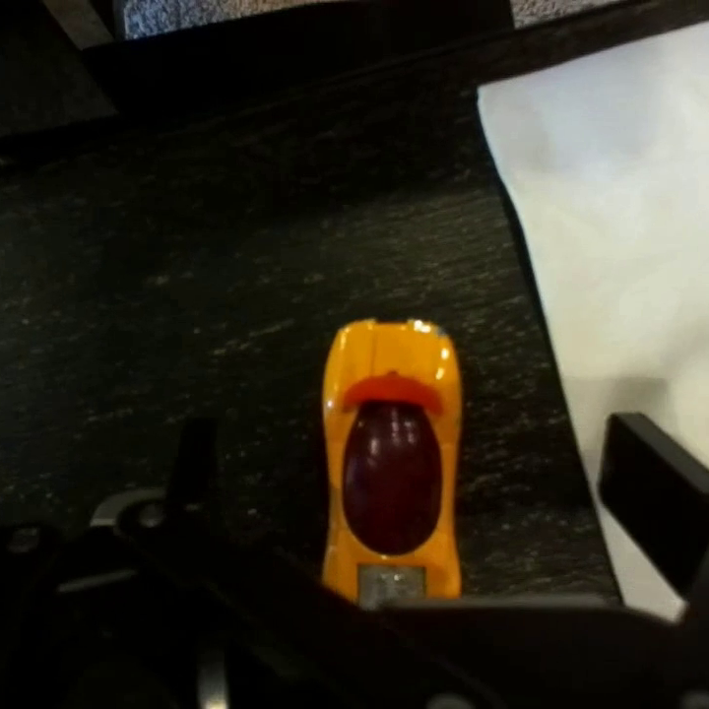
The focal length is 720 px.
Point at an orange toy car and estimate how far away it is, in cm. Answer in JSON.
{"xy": [393, 474], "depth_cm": 15.2}
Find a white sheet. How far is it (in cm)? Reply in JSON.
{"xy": [705, 245], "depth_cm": 17.0}
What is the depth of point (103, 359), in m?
0.18
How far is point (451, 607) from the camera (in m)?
0.10
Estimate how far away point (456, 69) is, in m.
0.18
